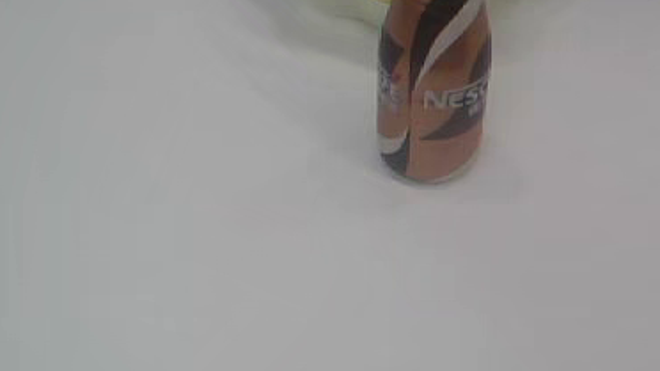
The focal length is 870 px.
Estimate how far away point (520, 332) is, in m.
0.42
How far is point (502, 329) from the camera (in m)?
0.42
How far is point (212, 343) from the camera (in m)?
0.41
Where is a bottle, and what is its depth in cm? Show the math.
Position in the image: (433, 57)
Edges: (385, 23), (487, 23)
Apparent size = 487 - 385 = 102 px
Physical size ≈ 4.8 cm
Distance from the camera = focal length * physical size / apparent size = 870 * 4.8 / 102 = 40.9 cm
